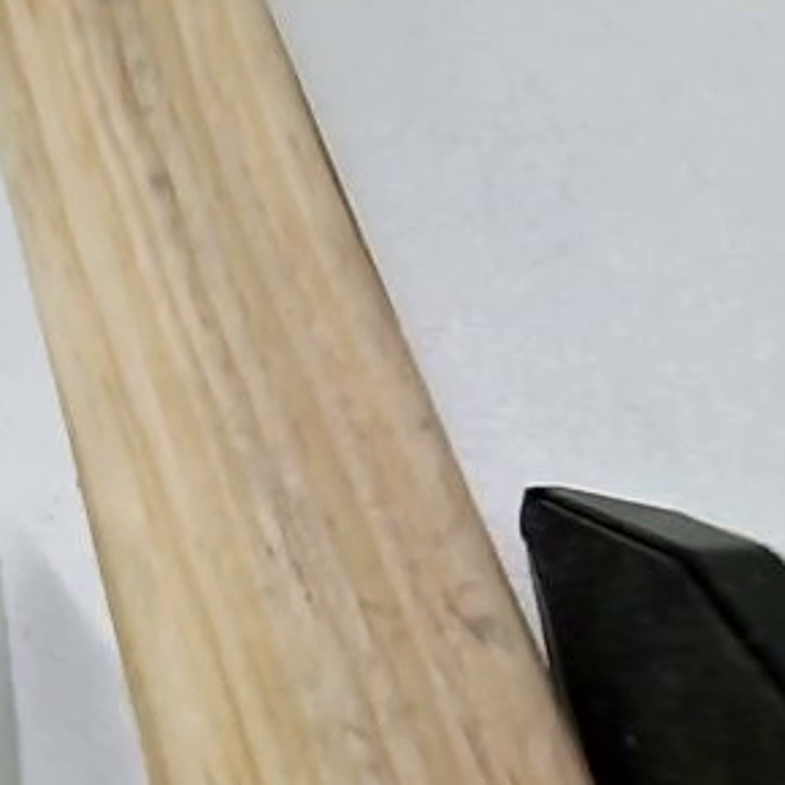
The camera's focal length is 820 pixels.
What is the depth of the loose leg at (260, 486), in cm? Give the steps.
Physical size ~ 4.0 cm
Opposite edges: (96, 554), (437, 415)
Size in pixels = sqrt((437 - 96)**2 + (554 - 415)**2) = 368 px
Depth = focal length * physical size / size in pixels = 820 * 4.0 / 368 = 8.9 cm
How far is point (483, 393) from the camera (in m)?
0.110
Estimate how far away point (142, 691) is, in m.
0.081
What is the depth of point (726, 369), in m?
0.107
